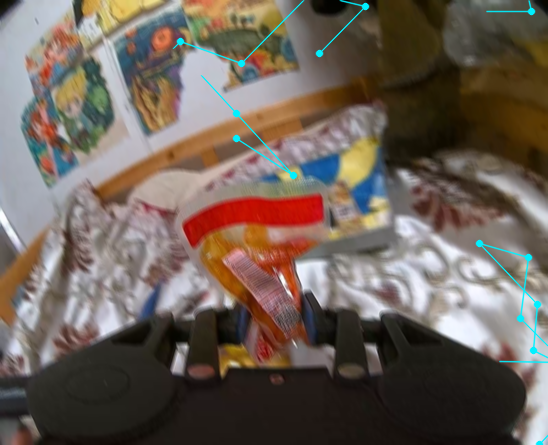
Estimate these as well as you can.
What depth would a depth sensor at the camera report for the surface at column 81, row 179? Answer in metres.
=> 0.751 meters.
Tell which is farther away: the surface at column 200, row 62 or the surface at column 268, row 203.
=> The surface at column 200, row 62.
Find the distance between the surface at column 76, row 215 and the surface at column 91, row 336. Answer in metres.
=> 0.424 meters.
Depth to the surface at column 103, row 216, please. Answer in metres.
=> 0.631 meters.
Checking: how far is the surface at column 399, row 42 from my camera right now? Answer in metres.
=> 0.254 meters.
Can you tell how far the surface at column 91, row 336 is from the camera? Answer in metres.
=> 0.351 meters.
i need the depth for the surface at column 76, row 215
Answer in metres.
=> 0.585 meters.
